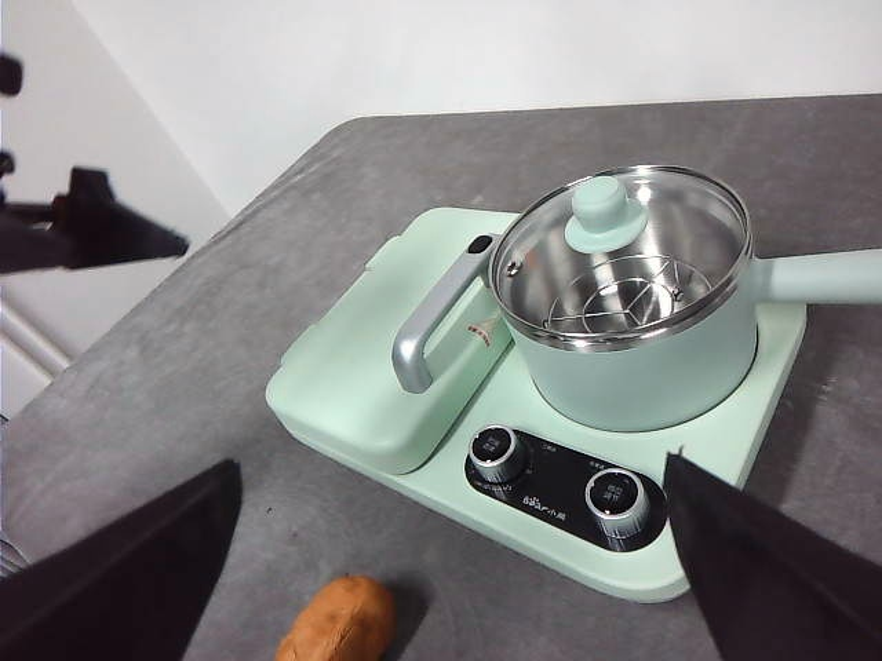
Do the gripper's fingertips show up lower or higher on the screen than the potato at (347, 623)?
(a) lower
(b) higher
(b) higher
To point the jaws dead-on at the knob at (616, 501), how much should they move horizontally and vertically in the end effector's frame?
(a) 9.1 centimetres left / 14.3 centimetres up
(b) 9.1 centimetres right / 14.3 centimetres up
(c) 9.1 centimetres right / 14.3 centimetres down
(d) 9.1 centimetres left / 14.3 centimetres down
(c) 9.1 centimetres right / 14.3 centimetres down
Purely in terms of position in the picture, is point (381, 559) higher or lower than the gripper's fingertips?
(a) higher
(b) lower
(b) lower
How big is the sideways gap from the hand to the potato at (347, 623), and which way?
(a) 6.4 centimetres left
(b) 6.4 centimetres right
(a) 6.4 centimetres left
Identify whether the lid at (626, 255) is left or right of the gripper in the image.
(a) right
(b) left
(a) right
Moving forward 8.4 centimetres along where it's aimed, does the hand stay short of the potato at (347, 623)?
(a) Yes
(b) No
(a) Yes
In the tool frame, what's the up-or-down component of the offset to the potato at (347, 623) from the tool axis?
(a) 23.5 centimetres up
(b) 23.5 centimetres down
(b) 23.5 centimetres down
